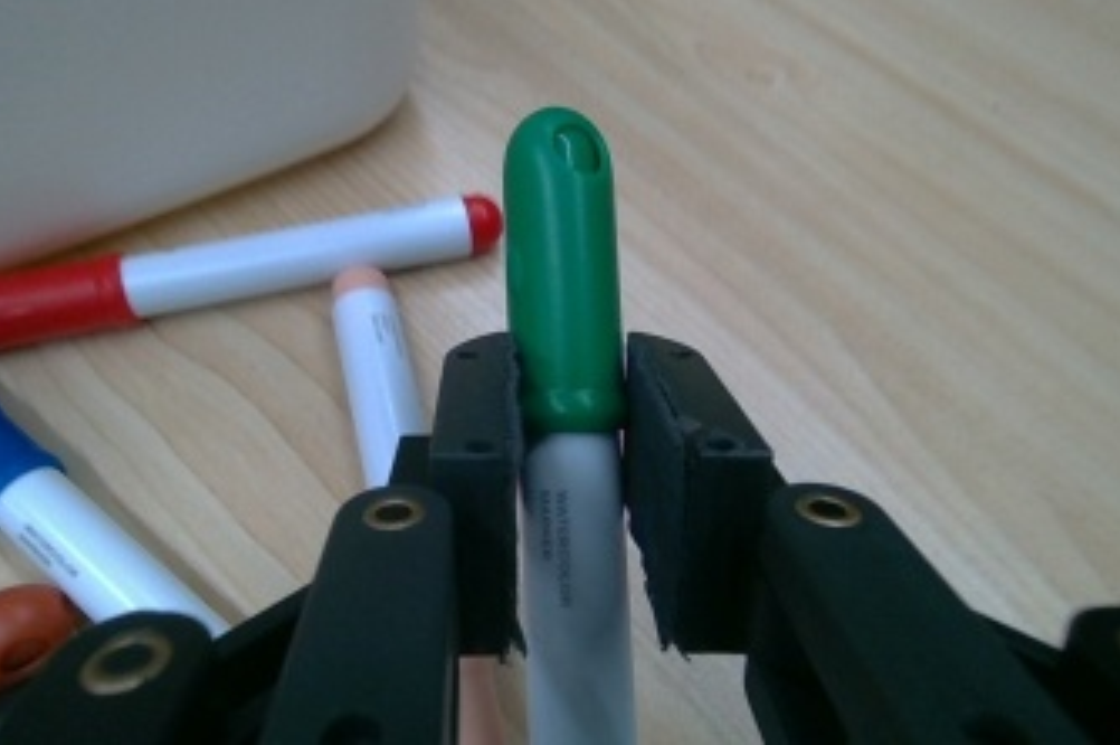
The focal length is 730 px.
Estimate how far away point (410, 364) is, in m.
0.17
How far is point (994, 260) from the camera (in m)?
0.20
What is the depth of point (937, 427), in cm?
17.6
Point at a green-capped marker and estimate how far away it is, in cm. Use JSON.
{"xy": [565, 286], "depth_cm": 10.0}
